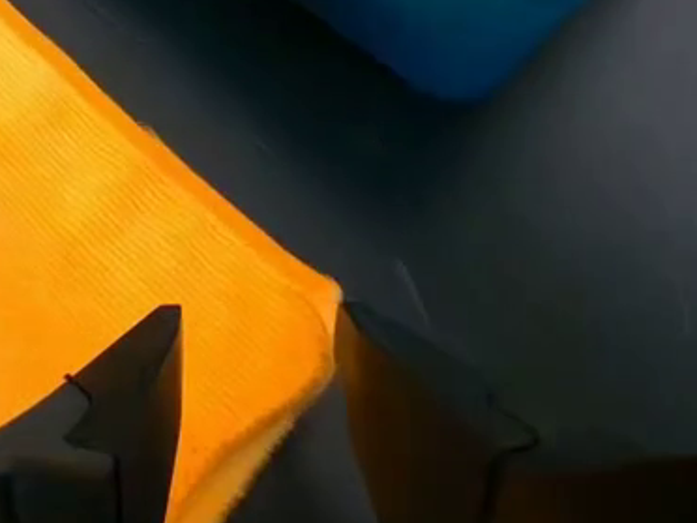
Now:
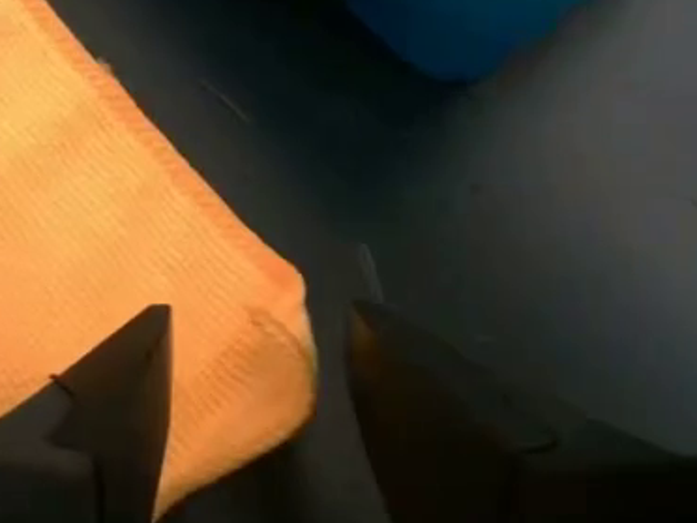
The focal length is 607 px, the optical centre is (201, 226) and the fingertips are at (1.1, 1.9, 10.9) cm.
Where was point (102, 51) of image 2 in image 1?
[147, 120]
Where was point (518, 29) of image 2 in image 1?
[515, 49]
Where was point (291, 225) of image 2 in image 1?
[335, 250]
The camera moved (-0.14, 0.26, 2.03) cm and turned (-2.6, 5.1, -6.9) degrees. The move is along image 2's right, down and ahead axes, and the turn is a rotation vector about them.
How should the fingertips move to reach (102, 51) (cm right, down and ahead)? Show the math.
In image 1: (147, 120)
Lens distortion: small
Corrected for the turn = (147, 120) rotated by (2.6, -5.1, 6.9) degrees = (106, 81)
Disparity in y = 81 − 51 = 30 px
Pixels from centre = 81 − 226 = -145 px
Depth = (focal length × move down − pixels from centre × move ahead) ÷ disparity = (607 × 0.26 − (-145) × 2.03) ÷ 30 = (157.82 − (-294.35)) ÷ 30 = 452.17 ÷ 30 = 15.1 cm
Right of the camera = (x − centre x) × depth ÷ focal length = (102 − 201) × 15.1 ÷ 607 = -2.5 cm
Down from the camera = (y − centre y) × depth ÷ focal length = (51 − 226) × 15.1 ÷ 607 = -4.4 cm
Offset = (right, down, depth) − fingertips = (-2.5, -4.4, 15.1) − (1.1, 1.9, 10.9) = (-3.6, -6.3, 4.2) cm
Between the fingers? no
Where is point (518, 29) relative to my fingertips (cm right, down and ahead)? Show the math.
In image 1: (515, 49)
Lens distortion: small
Corrected for the turn = (515, 49) rotated by (2.6, -5.1, 6.9) degrees = (473, 62)
Disparity in x = 473 − 518 = -45 px
Pixels from centre = 473 − 201 = 272 px
Depth = (focal length × move right − pixels from centre × move ahead) ÷ disparity = (607 × (-0.14) − 272 × 2.03) ÷ (-45) = (-84.98 − 552.16) ÷ (-45) = -637.14 ÷ (-45) = 14.2 cm
Right of the camera = (x − centre x) × depth ÷ focal length = (518 − 201) × 14.2 ÷ 607 = 7.4 cm
Down from the camera = (y − centre y) × depth ÷ focal length = (29 − 226) × 14.2 ÷ 607 = -4.6 cm
Offset = (right, down, depth) − fingertips = (7.4, -4.6, 14.2) − (1.1, 1.9, 10.9) = (6.3, -6.5, 3.3) cm
Between the fingers? no
